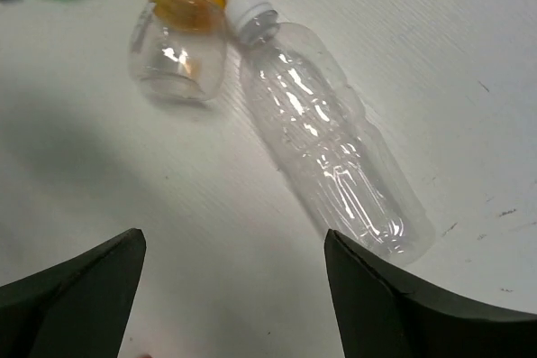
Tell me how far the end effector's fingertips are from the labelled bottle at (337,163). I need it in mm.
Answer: approximately 155 mm
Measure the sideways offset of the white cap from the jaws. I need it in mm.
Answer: right: 4 mm
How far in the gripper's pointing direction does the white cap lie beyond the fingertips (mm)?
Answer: approximately 167 mm
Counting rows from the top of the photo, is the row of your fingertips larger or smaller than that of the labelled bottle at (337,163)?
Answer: larger
